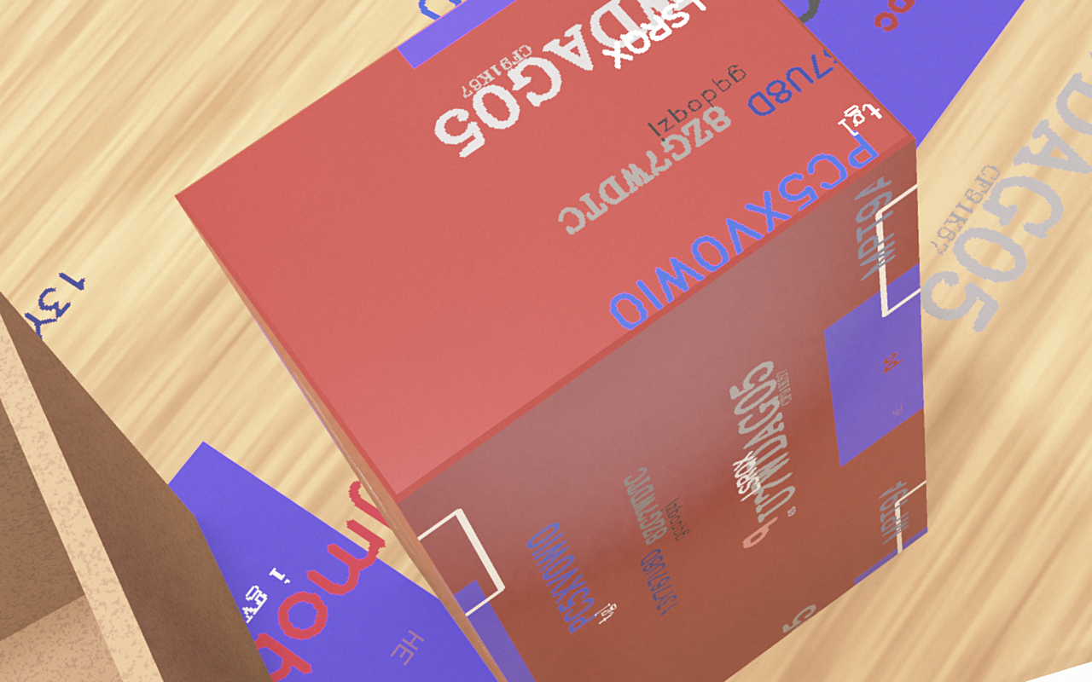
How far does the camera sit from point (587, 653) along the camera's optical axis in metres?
0.381

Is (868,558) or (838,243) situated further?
(868,558)

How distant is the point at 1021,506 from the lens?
446 millimetres

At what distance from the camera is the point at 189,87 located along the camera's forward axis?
53.2cm

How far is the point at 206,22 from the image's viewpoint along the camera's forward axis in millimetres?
540

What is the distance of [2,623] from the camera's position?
1.523 ft

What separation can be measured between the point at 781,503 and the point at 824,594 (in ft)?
0.196

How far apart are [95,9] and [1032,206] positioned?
24.4 cm

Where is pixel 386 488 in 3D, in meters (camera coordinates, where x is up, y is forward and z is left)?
(-0.021, 0.296, 0.022)

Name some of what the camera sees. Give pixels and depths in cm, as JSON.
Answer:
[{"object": "box", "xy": [602, 321], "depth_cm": 30.1}]

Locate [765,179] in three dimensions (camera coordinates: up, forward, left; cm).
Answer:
(2.3, 30.7, -3.2)

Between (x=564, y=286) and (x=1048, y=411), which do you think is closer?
(x=564, y=286)

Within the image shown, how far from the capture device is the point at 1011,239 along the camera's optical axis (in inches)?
18.68

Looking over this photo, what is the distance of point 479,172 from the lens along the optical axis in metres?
0.316

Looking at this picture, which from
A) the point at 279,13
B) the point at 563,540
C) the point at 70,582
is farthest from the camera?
the point at 279,13

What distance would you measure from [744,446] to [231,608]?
149 millimetres

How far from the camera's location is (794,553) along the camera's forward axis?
1.336ft

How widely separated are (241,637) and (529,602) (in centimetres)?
11.8
